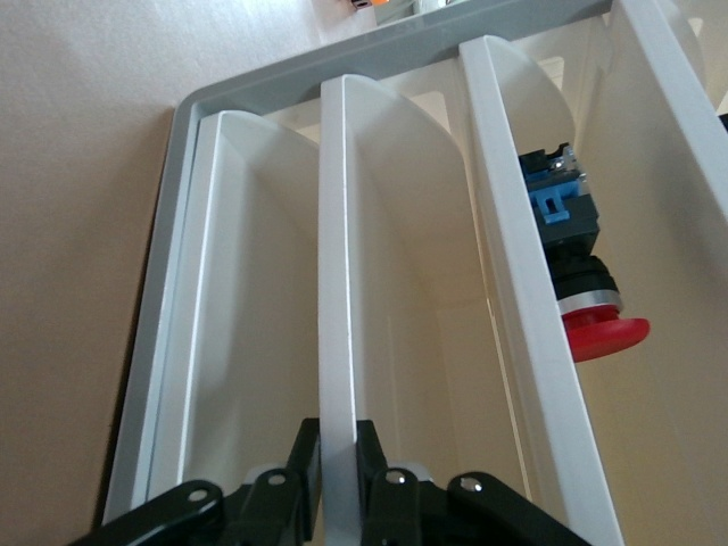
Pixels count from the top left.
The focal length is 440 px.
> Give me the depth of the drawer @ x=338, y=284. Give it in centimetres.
The depth is 16.2cm.
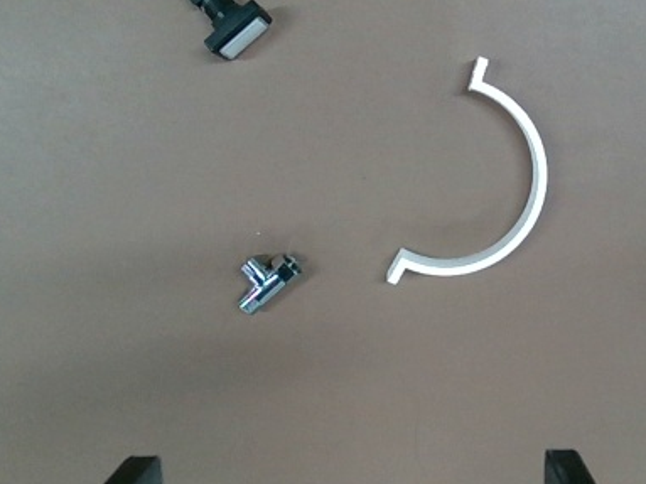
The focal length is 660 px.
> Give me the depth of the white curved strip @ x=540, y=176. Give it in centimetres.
The depth is 50.5cm.
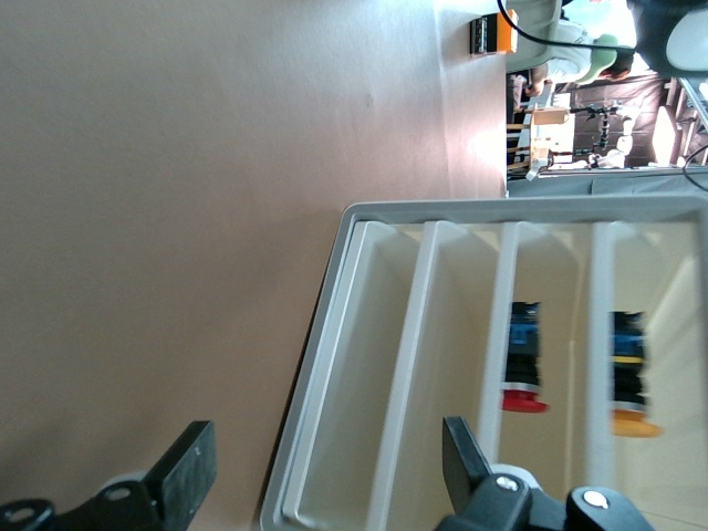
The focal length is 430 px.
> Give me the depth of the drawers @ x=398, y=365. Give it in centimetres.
The depth is 32.8cm.
